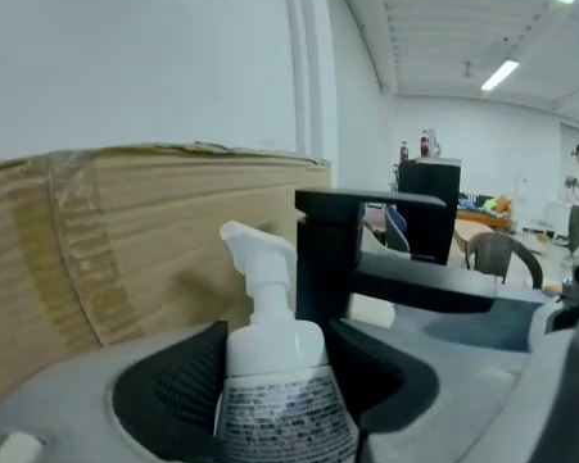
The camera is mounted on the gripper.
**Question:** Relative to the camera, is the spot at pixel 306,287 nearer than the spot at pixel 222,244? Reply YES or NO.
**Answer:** NO.

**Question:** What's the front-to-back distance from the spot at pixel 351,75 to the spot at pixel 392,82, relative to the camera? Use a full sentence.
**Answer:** Compared with the spot at pixel 351,75, the spot at pixel 392,82 is farther from the lens by 61.6 inches.

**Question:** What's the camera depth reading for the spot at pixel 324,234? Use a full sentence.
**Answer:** Looking through the camera, the spot at pixel 324,234 is about 5.3 inches away.

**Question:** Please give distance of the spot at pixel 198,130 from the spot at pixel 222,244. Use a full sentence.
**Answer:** The estimated distance from the spot at pixel 222,244 to the spot at pixel 198,130 is 3.8 inches.

